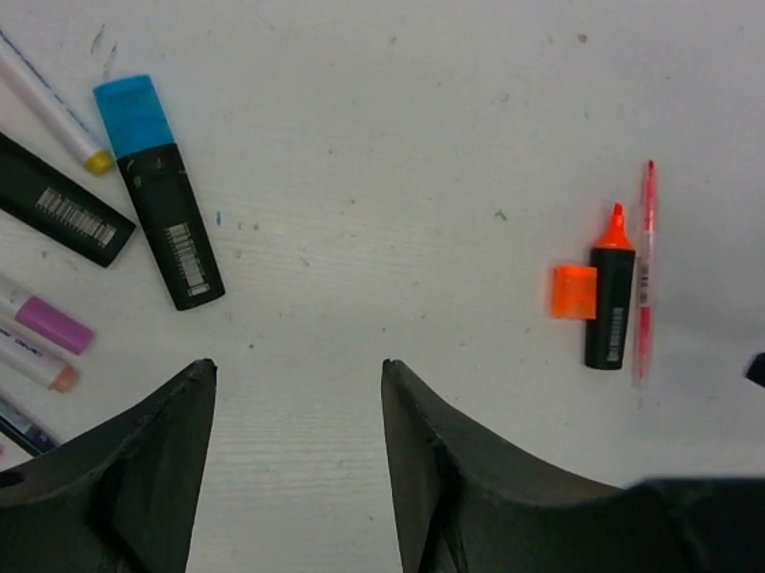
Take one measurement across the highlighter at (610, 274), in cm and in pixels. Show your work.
Real size ≈ 9.8 cm
Edges: (605, 369), (615, 206)
Size in the image = √((615 - 605)² + (369 - 206)²) = 163 px
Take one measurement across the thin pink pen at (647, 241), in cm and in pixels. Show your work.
Real size ≈ 14.4 cm
Edges: (642, 387), (651, 161)
Size in the image = √((651 - 642)² + (387 - 161)²) = 226 px
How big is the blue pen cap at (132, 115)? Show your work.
Real size ≈ 3.2 cm
Edges: (120, 80), (145, 150)
Size in the image = √((145 - 120)² + (150 - 80)²) = 74 px
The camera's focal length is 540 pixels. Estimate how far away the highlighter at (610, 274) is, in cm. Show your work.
Depth = focal length · real size / size in the image = 540 · 9.8 / 163 = 32.5 cm
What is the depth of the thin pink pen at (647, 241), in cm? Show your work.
Depth = focal length · real size / size in the image = 540 · 14.4 / 226 = 34.4 cm
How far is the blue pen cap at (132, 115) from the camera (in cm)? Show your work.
Depth = focal length · real size / size in the image = 540 · 3.2 / 74 = 23.4 cm
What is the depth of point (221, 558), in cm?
25.9
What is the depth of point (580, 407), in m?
0.325
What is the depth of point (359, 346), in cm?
28.0
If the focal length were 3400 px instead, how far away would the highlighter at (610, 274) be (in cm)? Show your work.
Depth = focal length · real size / size in the image = 3400 · 9.8 / 163 = 204.4 cm
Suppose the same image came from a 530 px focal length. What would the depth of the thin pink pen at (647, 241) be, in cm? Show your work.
Depth = focal length · real size / size in the image = 530 · 14.4 / 226 = 33.8 cm
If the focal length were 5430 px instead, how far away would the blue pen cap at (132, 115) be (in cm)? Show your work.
Depth = focal length · real size / size in the image = 5430 · 3.2 / 74 = 234.8 cm
